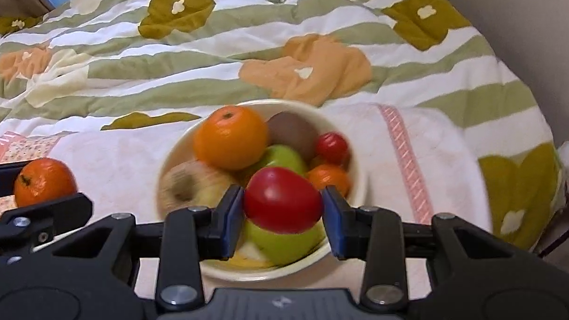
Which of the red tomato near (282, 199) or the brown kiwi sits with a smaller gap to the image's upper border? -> the brown kiwi
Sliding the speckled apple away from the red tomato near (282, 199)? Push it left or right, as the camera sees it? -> left
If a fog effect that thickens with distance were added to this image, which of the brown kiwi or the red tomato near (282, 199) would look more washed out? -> the brown kiwi
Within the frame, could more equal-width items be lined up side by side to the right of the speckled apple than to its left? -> yes
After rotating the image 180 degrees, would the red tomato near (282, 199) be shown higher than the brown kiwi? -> yes
